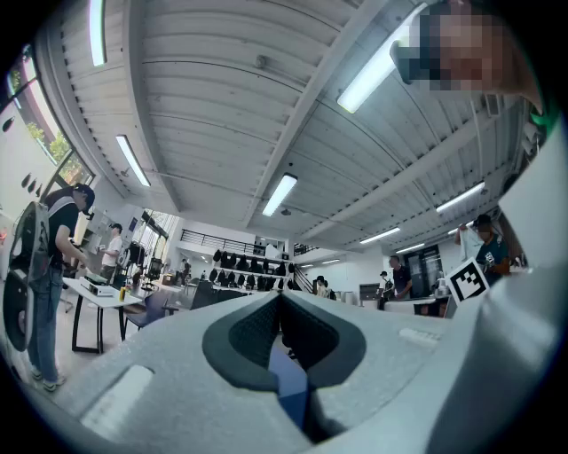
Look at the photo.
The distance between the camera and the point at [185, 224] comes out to 4.9 meters.
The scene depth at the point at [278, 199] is 2.2 meters.
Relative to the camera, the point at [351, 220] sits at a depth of 3.3 meters.
